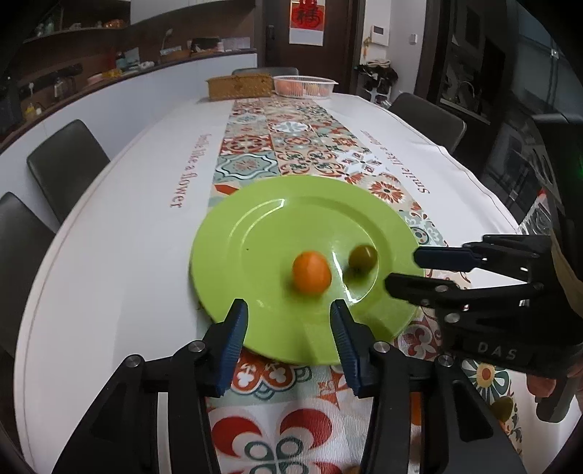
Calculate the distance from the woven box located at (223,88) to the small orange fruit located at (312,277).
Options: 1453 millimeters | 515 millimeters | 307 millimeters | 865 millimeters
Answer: 865 millimeters
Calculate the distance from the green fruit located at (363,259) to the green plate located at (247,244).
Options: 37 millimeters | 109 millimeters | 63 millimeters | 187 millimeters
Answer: 109 millimeters
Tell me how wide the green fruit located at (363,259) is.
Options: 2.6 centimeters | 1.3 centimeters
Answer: 2.6 centimeters
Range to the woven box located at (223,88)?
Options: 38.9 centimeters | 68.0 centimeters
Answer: 68.0 centimeters
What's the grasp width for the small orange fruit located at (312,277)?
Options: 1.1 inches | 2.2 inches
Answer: 1.1 inches
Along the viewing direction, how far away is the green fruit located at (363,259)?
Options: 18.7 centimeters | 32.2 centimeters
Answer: 18.7 centimeters
